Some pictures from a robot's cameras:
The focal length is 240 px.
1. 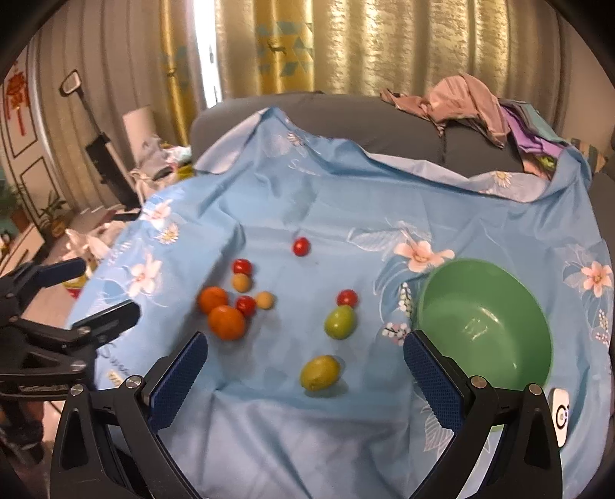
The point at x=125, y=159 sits 1.074 metres from the camera.
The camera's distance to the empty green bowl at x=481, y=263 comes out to 0.256 metres.
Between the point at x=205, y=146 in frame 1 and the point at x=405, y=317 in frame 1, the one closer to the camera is the point at x=405, y=317 in frame 1.
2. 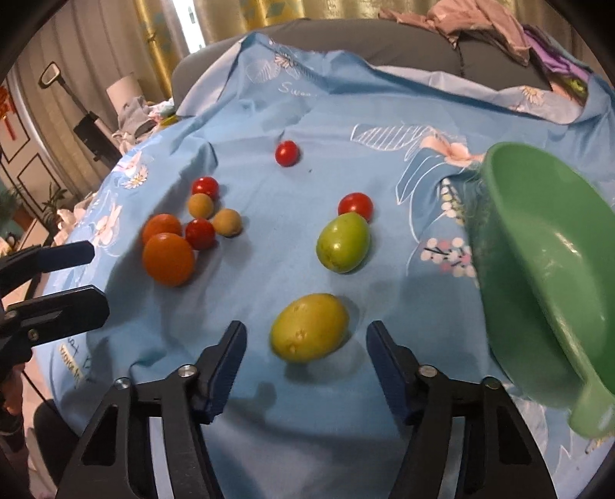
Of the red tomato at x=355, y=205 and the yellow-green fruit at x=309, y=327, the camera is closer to the yellow-green fruit.
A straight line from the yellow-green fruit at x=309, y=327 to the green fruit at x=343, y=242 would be 0.061 metres long.
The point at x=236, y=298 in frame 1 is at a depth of 0.333 metres.
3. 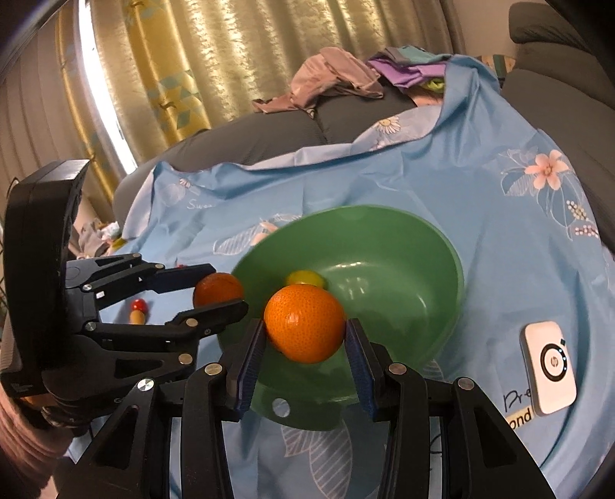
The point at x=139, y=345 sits 0.095 metres from the camera.
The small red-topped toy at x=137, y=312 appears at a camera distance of 0.315 metres.
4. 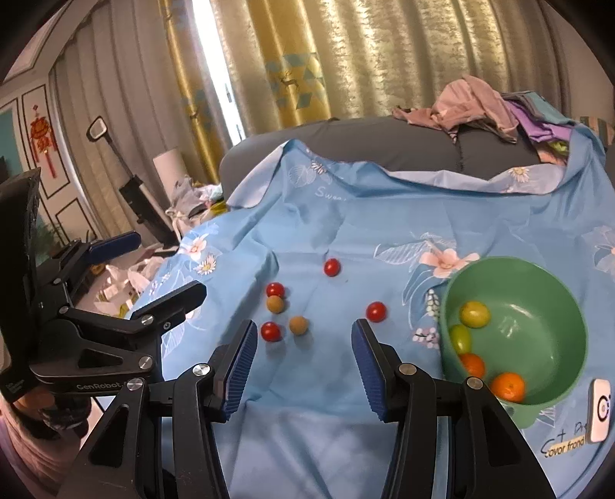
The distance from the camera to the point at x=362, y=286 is 0.366 metres.
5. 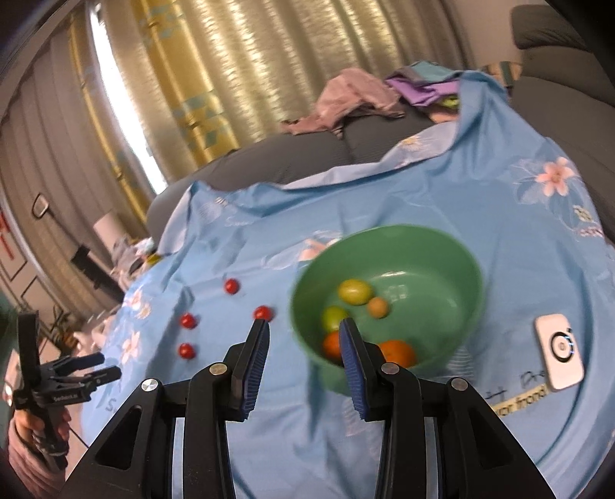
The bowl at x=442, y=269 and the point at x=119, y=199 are 1.581 metres apart.
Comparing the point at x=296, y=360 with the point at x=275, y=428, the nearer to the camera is the point at x=275, y=428.
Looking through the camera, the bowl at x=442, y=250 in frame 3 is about 0.174 metres away.
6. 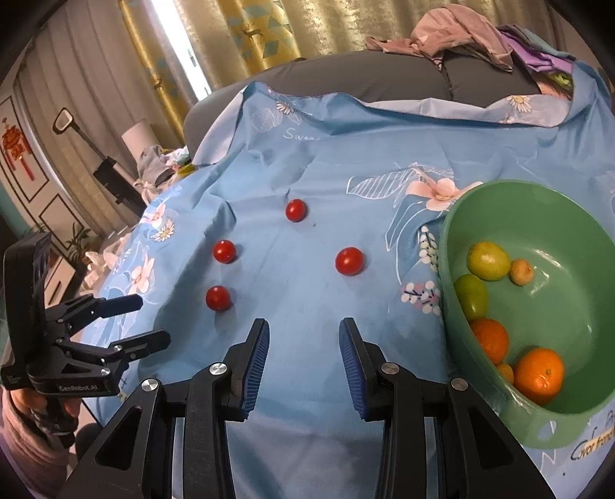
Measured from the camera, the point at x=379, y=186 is 0.280 metres away.
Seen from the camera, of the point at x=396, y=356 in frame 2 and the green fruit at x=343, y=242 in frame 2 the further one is the green fruit at x=343, y=242 in frame 2.
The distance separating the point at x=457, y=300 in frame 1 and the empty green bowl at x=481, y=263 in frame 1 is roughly 0.062 metres.
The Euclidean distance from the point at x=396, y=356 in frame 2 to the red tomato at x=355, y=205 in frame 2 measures 0.124 metres.
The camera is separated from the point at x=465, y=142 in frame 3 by 0.421 metres.
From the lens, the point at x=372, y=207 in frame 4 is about 0.555 metres away.
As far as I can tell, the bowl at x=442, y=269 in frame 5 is 0.260 metres from the camera.
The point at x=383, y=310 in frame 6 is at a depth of 0.197 metres.
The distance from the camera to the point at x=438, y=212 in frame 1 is 0.455 metres.
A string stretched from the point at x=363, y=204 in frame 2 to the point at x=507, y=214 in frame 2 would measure 0.113 metres.
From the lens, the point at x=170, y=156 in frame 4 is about 0.988 metres away.
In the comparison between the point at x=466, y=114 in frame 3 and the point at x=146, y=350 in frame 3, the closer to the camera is the point at x=146, y=350 in frame 3.
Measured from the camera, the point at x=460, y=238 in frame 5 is 0.334 metres away.
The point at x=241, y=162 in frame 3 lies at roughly 0.576 metres from the camera.
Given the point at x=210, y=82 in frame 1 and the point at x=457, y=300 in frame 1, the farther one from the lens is the point at x=210, y=82 in frame 1.
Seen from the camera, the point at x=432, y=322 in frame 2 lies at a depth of 0.116 metres.
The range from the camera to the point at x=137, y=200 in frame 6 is 1.138 metres.
